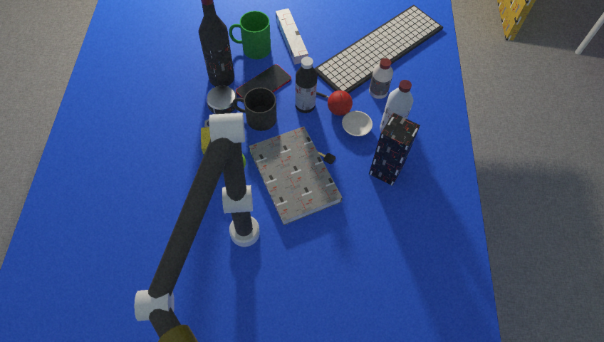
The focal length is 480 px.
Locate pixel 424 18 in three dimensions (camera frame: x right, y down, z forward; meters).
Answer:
(0.392, -0.488, 1.538)

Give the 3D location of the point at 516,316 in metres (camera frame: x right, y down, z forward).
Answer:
(0.773, 0.524, 1.735)

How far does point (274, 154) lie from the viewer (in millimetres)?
1266

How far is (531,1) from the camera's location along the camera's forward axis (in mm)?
2181

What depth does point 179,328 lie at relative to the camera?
837mm

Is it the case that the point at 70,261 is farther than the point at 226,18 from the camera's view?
No

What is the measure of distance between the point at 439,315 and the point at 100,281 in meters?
0.79

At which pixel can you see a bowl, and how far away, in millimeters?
(357, 123), 1349 millimeters

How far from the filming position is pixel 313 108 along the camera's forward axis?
136.5 cm

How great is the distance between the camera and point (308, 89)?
1276 millimetres

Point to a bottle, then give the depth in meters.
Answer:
(381, 79), 1.324 meters

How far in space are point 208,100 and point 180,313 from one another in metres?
0.57

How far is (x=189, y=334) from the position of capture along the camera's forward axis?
0.84 m

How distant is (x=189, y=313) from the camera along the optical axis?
1.09 metres

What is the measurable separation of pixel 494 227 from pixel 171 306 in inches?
56.09

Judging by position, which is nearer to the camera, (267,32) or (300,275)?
(300,275)

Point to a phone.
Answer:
(266, 80)

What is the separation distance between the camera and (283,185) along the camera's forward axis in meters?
1.22

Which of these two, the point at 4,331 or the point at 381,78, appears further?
the point at 381,78

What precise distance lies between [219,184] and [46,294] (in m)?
0.47
